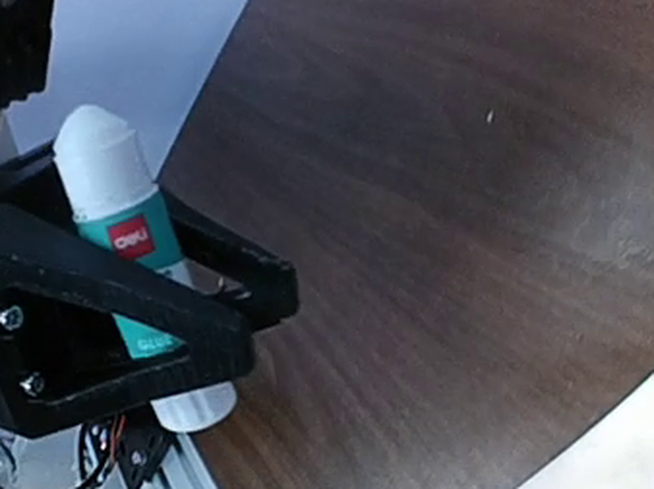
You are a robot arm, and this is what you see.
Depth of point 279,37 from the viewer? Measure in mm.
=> Around 543 mm
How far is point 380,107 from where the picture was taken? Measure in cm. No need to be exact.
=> Around 41 cm
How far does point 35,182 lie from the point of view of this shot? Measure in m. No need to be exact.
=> Around 0.17 m
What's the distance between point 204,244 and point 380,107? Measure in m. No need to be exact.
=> Around 0.27 m
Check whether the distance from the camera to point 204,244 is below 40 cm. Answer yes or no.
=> Yes
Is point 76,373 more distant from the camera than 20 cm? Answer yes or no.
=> No
